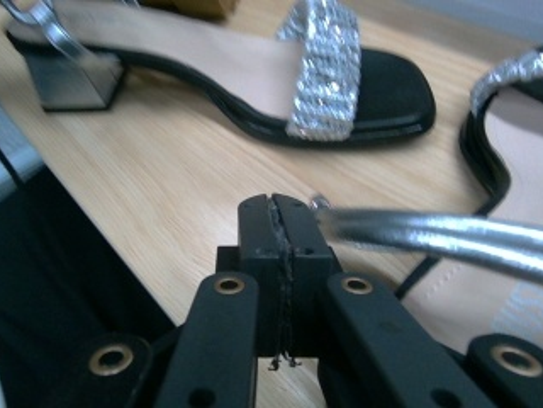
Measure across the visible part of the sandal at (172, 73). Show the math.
Real span ≈ 22.5 cm
Endpoints: (31, 73), (419, 73)
Span in the image = 419 - 31 = 388 px
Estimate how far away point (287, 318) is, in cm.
7.7
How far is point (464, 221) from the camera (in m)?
0.09
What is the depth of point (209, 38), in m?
0.23
